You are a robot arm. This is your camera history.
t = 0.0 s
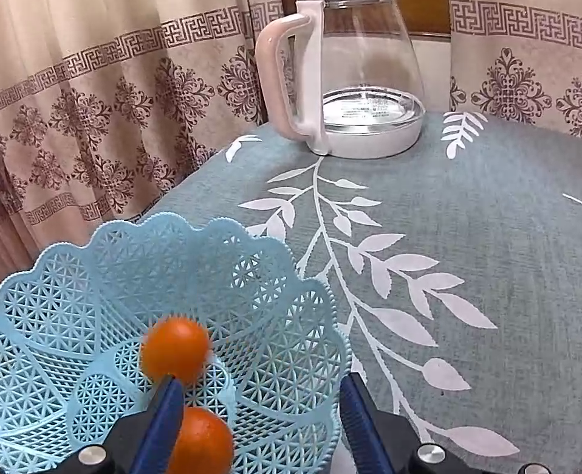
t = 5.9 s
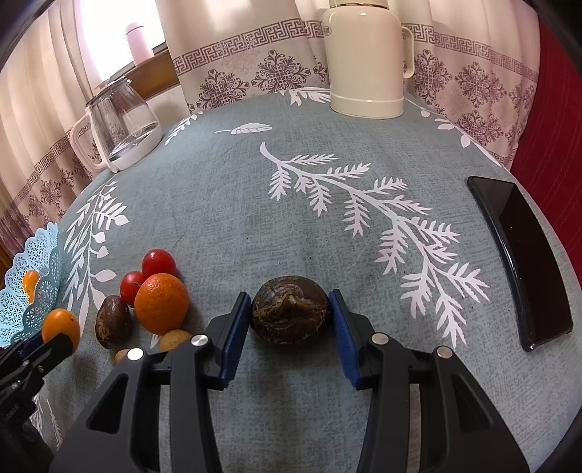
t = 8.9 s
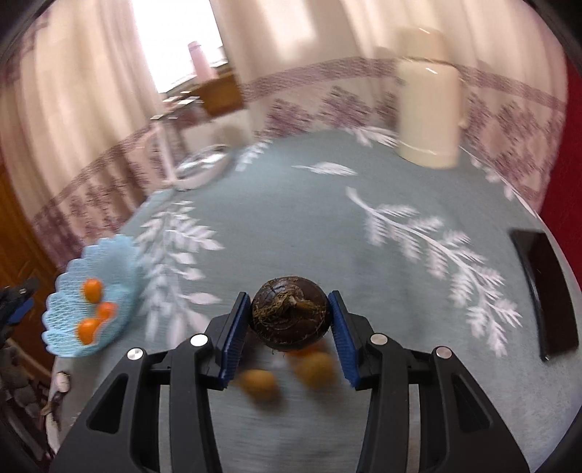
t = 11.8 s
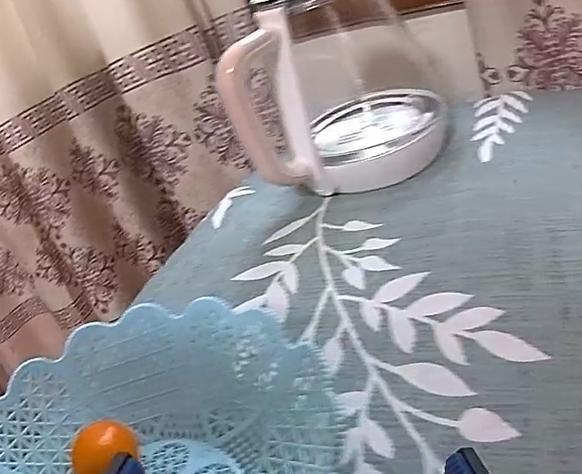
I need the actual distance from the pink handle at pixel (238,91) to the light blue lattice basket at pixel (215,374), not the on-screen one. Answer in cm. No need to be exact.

My estimate is 22 centimeters.

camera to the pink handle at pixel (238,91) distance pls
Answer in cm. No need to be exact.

It's roughly 39 centimeters from the lens.

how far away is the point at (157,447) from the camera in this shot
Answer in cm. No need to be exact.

Roughly 26 centimeters from the viewpoint.

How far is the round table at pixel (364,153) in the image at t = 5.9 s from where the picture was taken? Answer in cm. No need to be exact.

About 21 centimeters.

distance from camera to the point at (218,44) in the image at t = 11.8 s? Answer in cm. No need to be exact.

Looks like 65 centimeters.

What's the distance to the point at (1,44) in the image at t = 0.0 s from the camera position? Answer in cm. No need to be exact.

Its depth is about 72 centimeters.

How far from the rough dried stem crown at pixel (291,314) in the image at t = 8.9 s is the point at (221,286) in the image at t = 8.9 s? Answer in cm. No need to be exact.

About 15 centimeters.

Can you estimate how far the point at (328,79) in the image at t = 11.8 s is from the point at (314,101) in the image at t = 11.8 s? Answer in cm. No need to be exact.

That's roughly 2 centimeters.

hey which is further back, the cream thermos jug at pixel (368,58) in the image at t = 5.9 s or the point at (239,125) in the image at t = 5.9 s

the point at (239,125) in the image at t = 5.9 s

